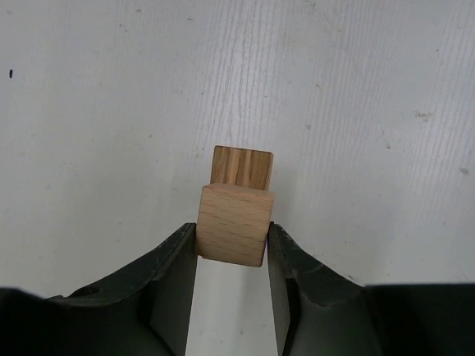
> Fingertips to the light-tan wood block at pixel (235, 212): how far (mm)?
20 mm
